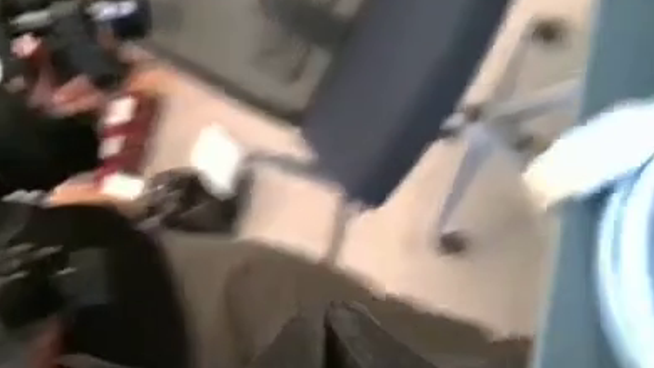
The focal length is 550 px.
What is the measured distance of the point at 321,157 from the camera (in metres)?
1.354

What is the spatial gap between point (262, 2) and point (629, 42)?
4.047 ft

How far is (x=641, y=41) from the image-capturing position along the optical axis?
0.202 meters

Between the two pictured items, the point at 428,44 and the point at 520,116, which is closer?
the point at 428,44

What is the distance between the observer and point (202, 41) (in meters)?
1.349

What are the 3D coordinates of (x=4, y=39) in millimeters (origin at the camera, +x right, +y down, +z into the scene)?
(-278, -125, 450)

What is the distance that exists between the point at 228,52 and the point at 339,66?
0.280 meters

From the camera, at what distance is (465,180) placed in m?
1.674

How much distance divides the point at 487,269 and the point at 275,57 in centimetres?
80.1

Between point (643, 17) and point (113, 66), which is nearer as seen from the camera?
point (643, 17)

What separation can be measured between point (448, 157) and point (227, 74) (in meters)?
0.758

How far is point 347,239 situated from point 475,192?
593 mm

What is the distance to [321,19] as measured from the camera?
54.56 inches

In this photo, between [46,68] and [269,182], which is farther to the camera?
[269,182]

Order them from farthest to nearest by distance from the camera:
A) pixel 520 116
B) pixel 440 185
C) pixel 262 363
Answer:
pixel 440 185 → pixel 520 116 → pixel 262 363

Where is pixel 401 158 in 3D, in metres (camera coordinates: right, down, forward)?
(0.156, -0.051, 1.199)

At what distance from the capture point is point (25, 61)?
474 millimetres

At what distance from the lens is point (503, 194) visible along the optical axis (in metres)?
1.551

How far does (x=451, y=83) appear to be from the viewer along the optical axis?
1.148 meters

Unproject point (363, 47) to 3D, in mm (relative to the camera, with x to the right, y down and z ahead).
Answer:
(81, -322, 1348)

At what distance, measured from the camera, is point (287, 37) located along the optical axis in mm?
1388

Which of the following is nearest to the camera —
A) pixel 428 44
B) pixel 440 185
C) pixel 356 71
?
pixel 428 44

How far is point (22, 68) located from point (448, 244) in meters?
1.373
